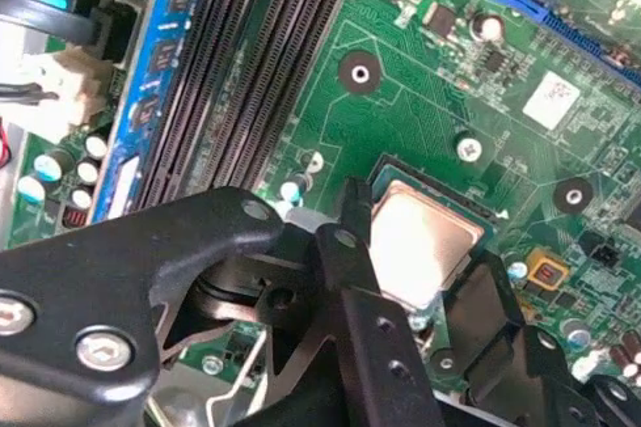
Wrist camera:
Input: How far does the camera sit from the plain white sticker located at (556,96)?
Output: About 14.7 cm
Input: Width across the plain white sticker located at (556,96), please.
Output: About 1.2 cm
